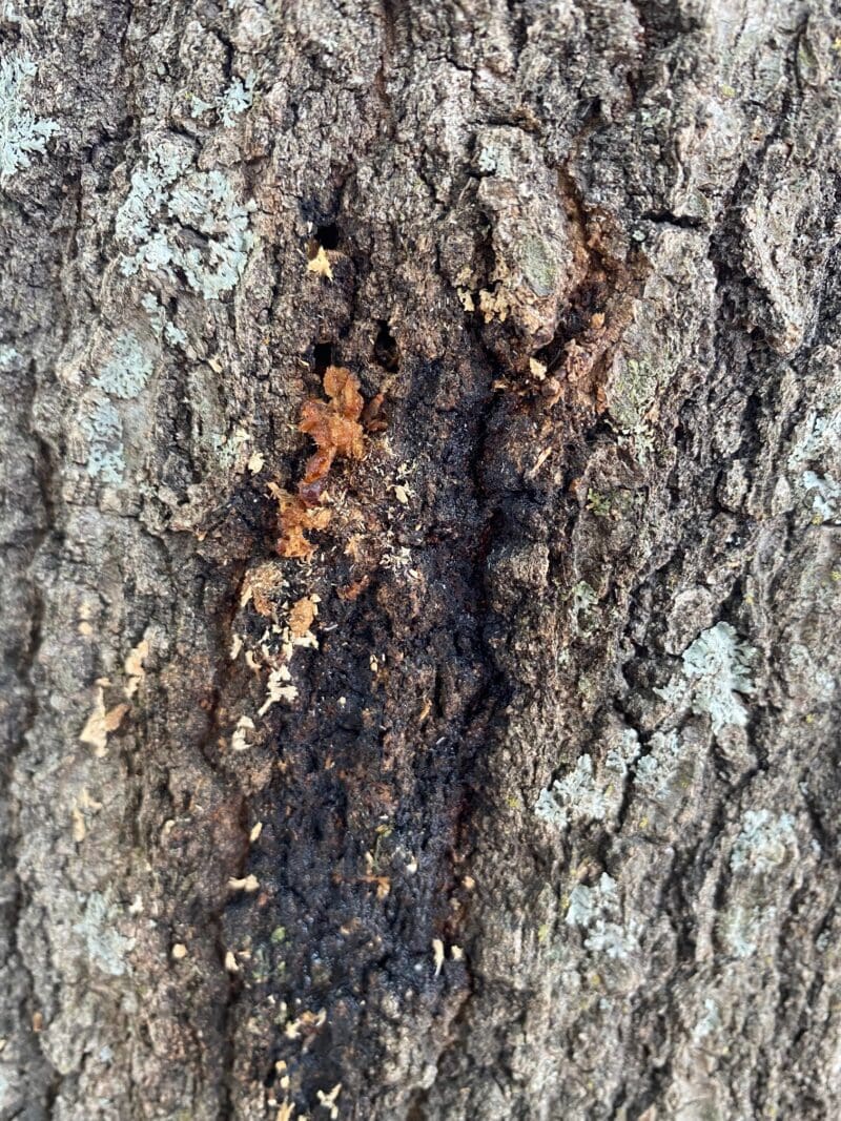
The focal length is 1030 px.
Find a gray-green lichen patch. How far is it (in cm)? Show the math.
Pixel: (184, 223)
Edge pixels: (144, 165), (230, 290)
Apparent size = √((230 − 144)² + (290 − 165)²) = 152 px
Actual size ≈ 2.6 cm
Distance = focal length × actual size / apparent size = 1030 × 2.6 / 152 = 17.6 cm
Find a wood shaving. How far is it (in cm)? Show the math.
Pixel: (102, 724)
Edge pixels: (94, 752), (101, 687)
Apparent size = √((101 − 94)² + (752 − 687)²) = 65 px
Actual size ≈ 1.3 cm
Distance = focal length × actual size / apparent size = 1030 × 1.3 / 65 = 20.6 cm
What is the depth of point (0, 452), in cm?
19.6
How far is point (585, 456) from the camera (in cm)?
18.0
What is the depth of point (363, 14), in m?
0.17
